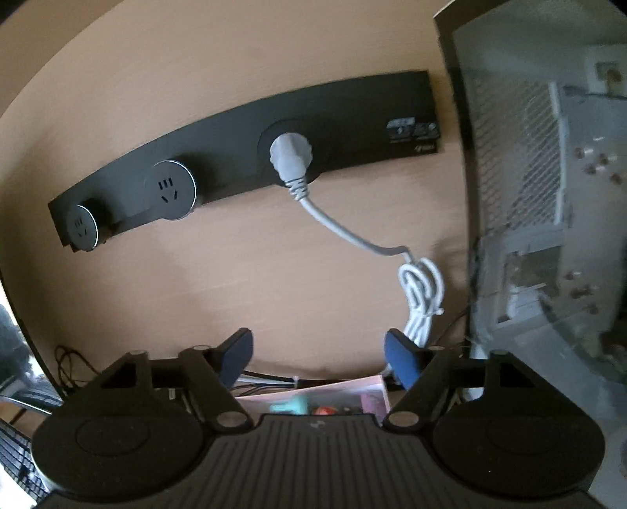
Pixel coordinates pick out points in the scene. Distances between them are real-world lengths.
Going straight from the spot at pixel x=181, y=51 to the spot at pixel x=392, y=63 covers 0.21 m.
The vector from the spot at pixel x=212, y=287 to the spot at pixel x=390, y=285 has a length of 0.22 m.
The segment joining the spot at pixel x=443, y=119 and the spot at pixel x=272, y=215 has a length of 0.20 m.
Depth comparison of the spot at pixel x=390, y=285 and the spot at pixel x=443, y=119: the farther is the spot at pixel x=390, y=285.
In this photo, of the spot at pixel x=392, y=63 and the spot at pixel x=272, y=215, the more distant one is the spot at pixel x=272, y=215.
The z-distance from the camera to the spot at pixel x=181, y=51 is 0.22 m.
The camera sees the spot at pixel x=212, y=287 at a depth of 0.34 m.
